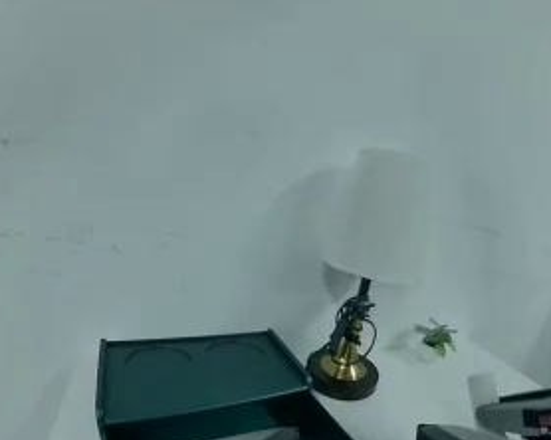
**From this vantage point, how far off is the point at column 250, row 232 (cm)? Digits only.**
47.7

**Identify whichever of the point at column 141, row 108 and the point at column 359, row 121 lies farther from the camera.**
point at column 359, row 121

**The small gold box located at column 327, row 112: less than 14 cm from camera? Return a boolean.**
not in the image

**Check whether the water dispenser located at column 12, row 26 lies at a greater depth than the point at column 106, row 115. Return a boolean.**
water dispenser not found

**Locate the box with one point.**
column 217, row 403

